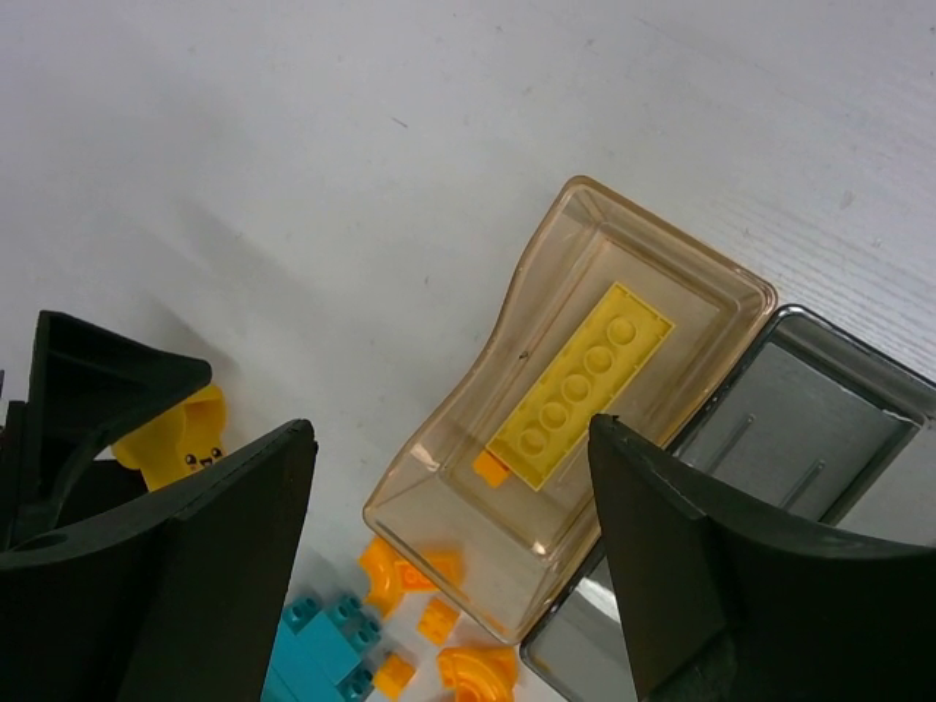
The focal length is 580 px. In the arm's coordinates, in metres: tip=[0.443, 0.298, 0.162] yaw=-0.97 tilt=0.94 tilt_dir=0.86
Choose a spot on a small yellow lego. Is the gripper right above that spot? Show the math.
Small yellow lego: pixel (180, 442)
Going straight down, the gripper lands at: (550, 402)
Offset right in the picture: about -0.207 m
Offset up in the picture: about -0.023 m
Picture right, in the arm's axes = (cos(yaw), sin(yaw)) = (cos(-0.97), sin(-0.97)) = (0.565, -0.825)
Picture up, in the arm's axes = (-sin(yaw), cos(yaw)) = (0.825, 0.565)
Move = offset right * picture right + offset up * picture up = -0.207 * (0.565, -0.825) + (-0.023) * (0.825, 0.565) = (-0.136, 0.158) m
Goal = tip + move = (0.443, 0.298) + (-0.136, 0.158) = (0.307, 0.456) m
Length of the move = sqrt((-0.136)^2 + 0.158^2) = 0.208 m
Lined up (within 0.02 m)? 0.208 >= 0.02, so no
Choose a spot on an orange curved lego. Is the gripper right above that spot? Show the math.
Orange curved lego: pixel (478, 673)
Going straight down, the gripper lands at: (550, 402)
Offset right in the picture: about -0.038 m
Offset up in the picture: about -0.132 m
Picture right, in the arm's axes = (cos(yaw), sin(yaw)) = (cos(-0.97), sin(-0.97)) = (0.565, -0.825)
Picture up, in the arm's axes = (-sin(yaw), cos(yaw)) = (0.825, 0.565)
Move = offset right * picture right + offset up * picture up = -0.038 * (0.565, -0.825) + (-0.132) * (0.825, 0.565) = (-0.130, -0.043) m
Goal = tip + move = (0.443, 0.298) + (-0.130, -0.043) = (0.313, 0.255) m
Length of the move = sqrt((-0.130)^2 + (-0.043)^2) = 0.137 m
Lined up (within 0.02 m)? 0.137 >= 0.02, so no
